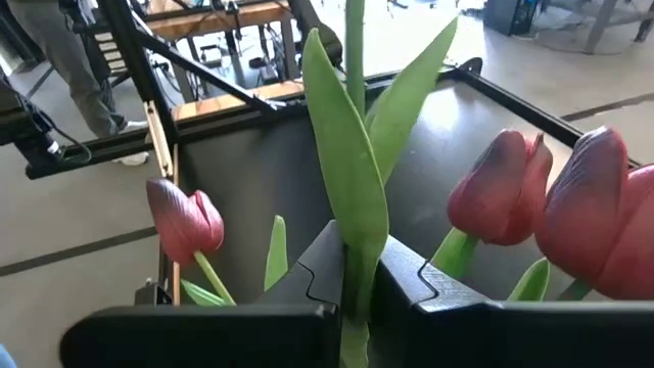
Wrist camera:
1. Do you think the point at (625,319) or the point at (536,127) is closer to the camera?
point at (625,319)
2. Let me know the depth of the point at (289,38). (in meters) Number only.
1.67
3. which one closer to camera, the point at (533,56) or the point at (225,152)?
point at (225,152)
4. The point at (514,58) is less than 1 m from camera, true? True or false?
false
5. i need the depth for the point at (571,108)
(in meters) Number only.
2.20
